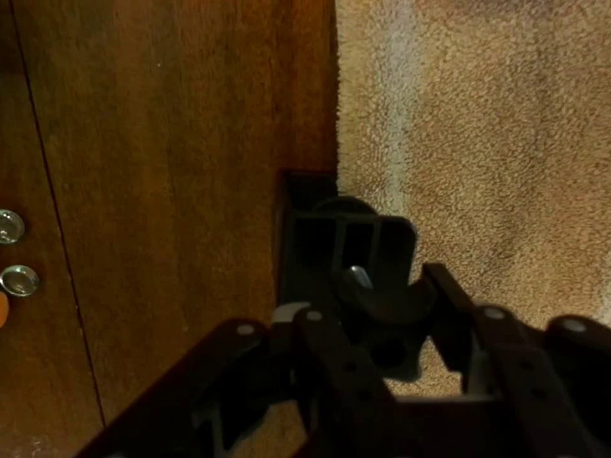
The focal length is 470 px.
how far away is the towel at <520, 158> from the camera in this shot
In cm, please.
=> 24.4
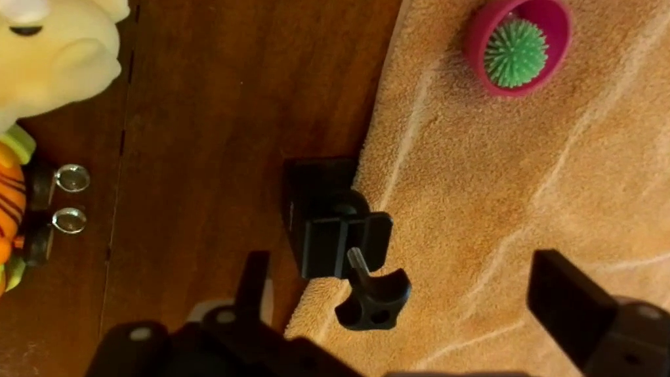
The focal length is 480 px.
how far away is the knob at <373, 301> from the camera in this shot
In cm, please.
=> 24.0
